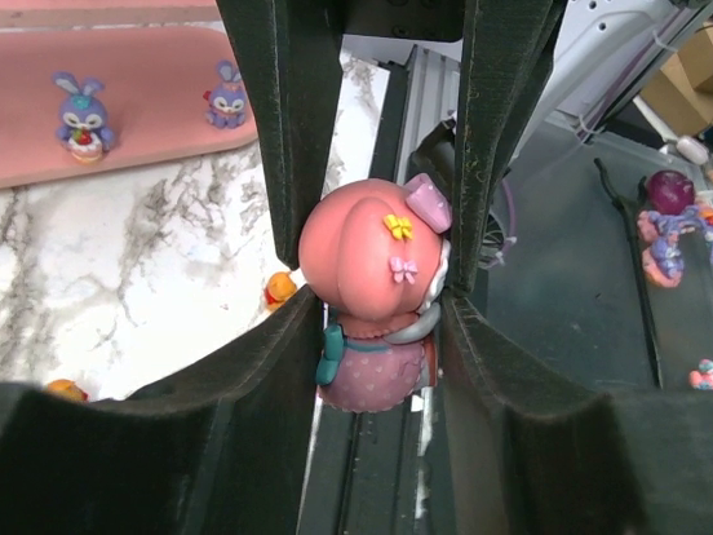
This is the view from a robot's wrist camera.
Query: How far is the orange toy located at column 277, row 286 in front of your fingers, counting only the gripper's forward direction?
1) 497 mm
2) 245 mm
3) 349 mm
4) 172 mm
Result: 4)
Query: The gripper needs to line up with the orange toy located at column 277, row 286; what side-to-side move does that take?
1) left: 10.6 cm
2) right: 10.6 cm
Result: 1)
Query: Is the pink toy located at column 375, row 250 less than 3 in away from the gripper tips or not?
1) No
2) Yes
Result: 2)
